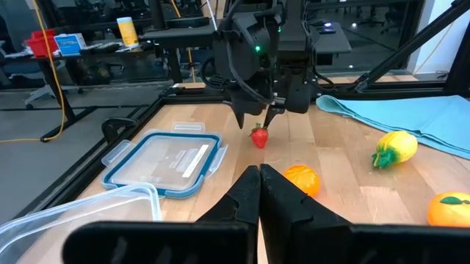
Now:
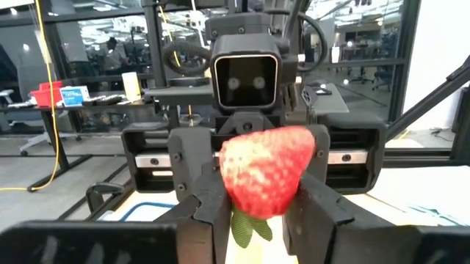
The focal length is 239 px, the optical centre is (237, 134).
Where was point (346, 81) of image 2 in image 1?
[354, 24]
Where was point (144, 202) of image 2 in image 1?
[155, 132]
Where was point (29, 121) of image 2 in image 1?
[28, 74]
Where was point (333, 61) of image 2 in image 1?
[341, 0]
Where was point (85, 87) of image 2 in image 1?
[80, 34]
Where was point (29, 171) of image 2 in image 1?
[38, 124]
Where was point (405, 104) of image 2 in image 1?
hidden
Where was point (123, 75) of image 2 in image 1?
[118, 20]
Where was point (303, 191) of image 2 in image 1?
on the gripper
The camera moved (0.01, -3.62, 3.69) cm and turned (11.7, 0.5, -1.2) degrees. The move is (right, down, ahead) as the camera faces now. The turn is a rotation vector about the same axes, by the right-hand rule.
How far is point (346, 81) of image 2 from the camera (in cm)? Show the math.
Same point in image 1: (354, 24)
Lens distortion: small
Corrected for the turn = (354, 24) rotated by (-11.7, -0.5, 1.2) degrees = (345, 81)
Shift in x = 345 - 346 = -1 px, too small to triangulate
Estimated depth ~ 335.2 cm
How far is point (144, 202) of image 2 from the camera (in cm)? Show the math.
Same point in image 1: (155, 132)
Lens distortion: small
Corrected for the turn = (155, 132) rotated by (-11.7, -0.5, 1.2) degrees = (151, 180)
Shift in y = 180 - 202 = -22 px
Pixels from centre = 180 - 134 = 46 px
Depth = (focal length * move down - pixels from centre * move ahead) / shift = (239 * (-3.62) - 46 * 3.69) / (-22) = (-865.18 - 169.74) / (-22) = -1034.92 / (-22) = 47.0 cm
